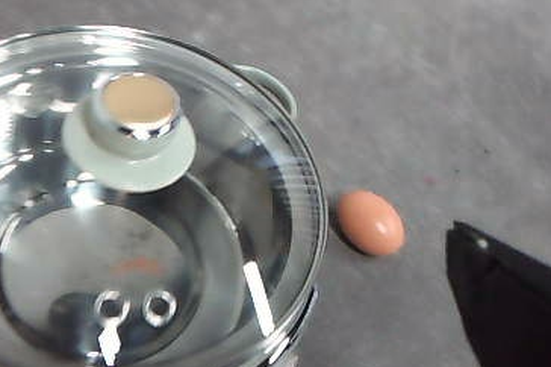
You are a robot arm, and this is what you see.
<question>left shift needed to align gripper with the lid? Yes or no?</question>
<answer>yes</answer>
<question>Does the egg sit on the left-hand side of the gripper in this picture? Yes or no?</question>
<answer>no</answer>
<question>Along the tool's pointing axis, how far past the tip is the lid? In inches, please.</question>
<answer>7.6 in</answer>
